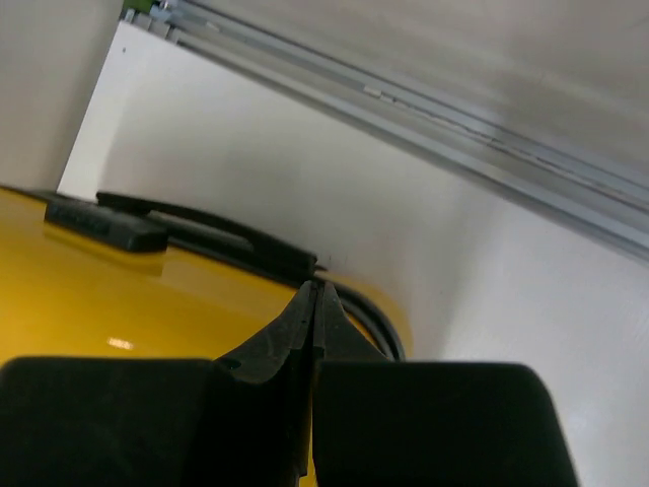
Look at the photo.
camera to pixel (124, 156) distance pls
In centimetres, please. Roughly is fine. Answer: 46
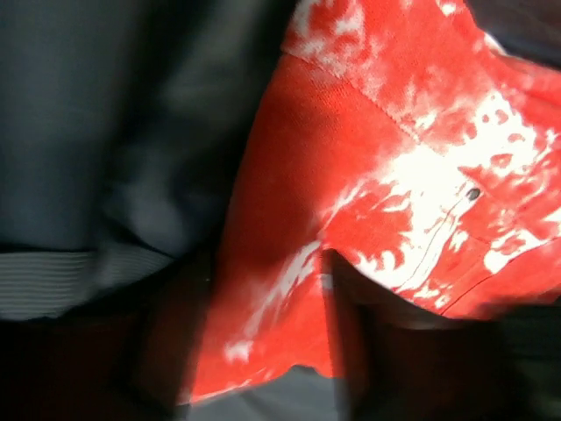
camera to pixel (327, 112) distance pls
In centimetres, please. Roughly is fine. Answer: 14
